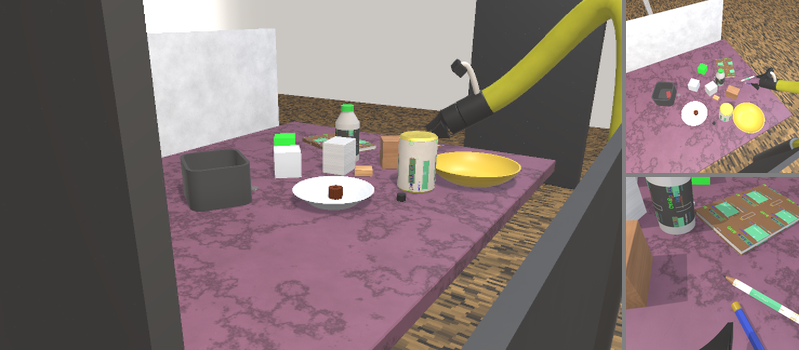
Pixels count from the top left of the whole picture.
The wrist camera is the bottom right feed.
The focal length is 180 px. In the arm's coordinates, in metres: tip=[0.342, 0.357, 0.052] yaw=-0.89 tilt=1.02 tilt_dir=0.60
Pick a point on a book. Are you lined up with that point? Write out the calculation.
Book: pixel (751, 217)
Spot straight below the gripper: (760, 342)
Offset right in the picture ≈ -0.010 m
Offset up in the picture ≈ 0.209 m
Picture right, in the arm's axes = (cos(yaw), sin(yaw)) = (cos(-0.89), sin(-0.89)) = (0.629, -0.777)
Picture up, in the arm's axes = (-sin(yaw), cos(yaw)) = (0.777, 0.629)
Move = offset right · picture right + offset up · picture up = -0.010 · (0.629, -0.777) + 0.209 · (0.777, 0.629) = (0.156, 0.139) m
Goal = tip + move = (0.342, 0.357) + (0.156, 0.139) = (0.498, 0.496) m
Length of the move = √(0.156² + 0.139²) = 0.209 m
Lined up (within 0.02 m)? 0.209 ≥ 0.02, so no
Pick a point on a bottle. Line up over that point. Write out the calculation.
Bottle: pixel (673, 203)
Spot straight below the gripper: (760, 342)
Offset right in the picture ≈ -0.123 m
Offset up in the picture ≈ 0.156 m
Picture right, in the arm's axes = (cos(yaw), sin(yaw)) = (cos(-0.89), sin(-0.89)) = (0.629, -0.777)
Picture up, in the arm's axes = (-sin(yaw), cos(yaw)) = (0.777, 0.629)
Move = offset right · picture right + offset up · picture up = -0.123 · (0.629, -0.777) + 0.156 · (0.777, 0.629) = (0.044, 0.194) m
Goal = tip + move = (0.342, 0.357) + (0.044, 0.194) = (0.386, 0.551) m
Length of the move = √(0.044² + 0.194²) = 0.199 m
Already lined up (within 0.02 m)? 0.199 ≥ 0.02, so no
